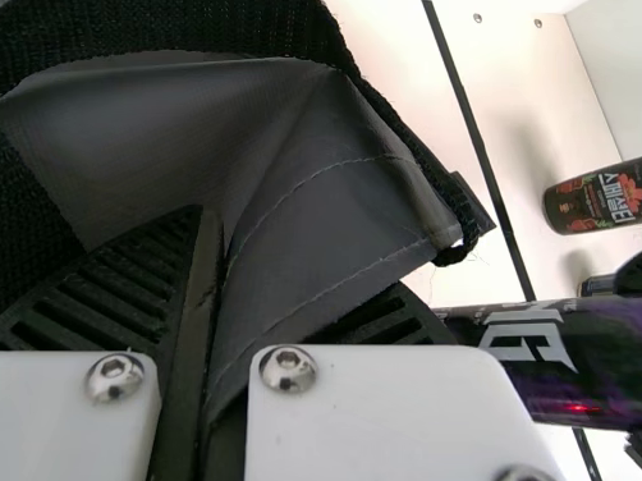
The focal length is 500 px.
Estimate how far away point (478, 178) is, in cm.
54.4
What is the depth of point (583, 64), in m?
0.733
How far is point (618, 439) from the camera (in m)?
0.530
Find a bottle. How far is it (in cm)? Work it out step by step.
Position in the image: (610, 197)
Edges: (605, 168), (616, 227)
Size in pixels = sqrt((616 - 605)^2 + (227 - 168)^2) = 60 px
True size: about 6.4 cm
Depth = focal length * true size / size in pixels = 500 * 6.4 / 60 = 53.3 cm
